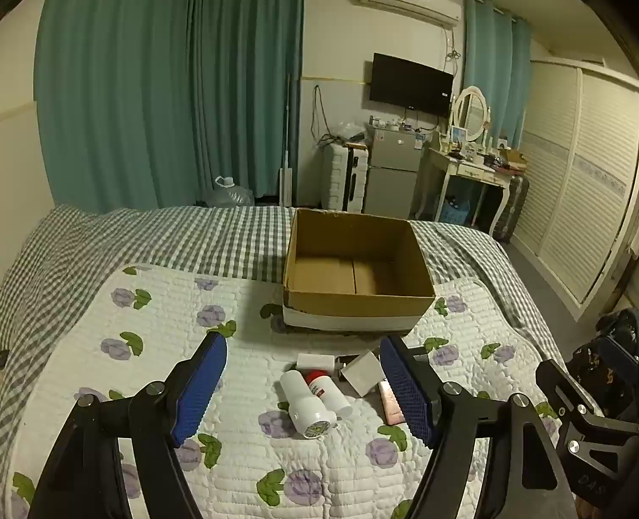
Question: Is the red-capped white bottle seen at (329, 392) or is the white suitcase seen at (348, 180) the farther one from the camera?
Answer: The white suitcase, by depth.

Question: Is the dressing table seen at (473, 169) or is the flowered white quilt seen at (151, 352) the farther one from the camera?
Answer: The dressing table, by depth.

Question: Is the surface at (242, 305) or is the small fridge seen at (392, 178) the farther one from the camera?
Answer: The small fridge seen at (392, 178), by depth.

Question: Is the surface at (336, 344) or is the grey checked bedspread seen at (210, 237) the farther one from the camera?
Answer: The grey checked bedspread seen at (210, 237), by depth.

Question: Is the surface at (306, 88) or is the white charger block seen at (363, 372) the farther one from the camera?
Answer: The surface at (306, 88), by depth.

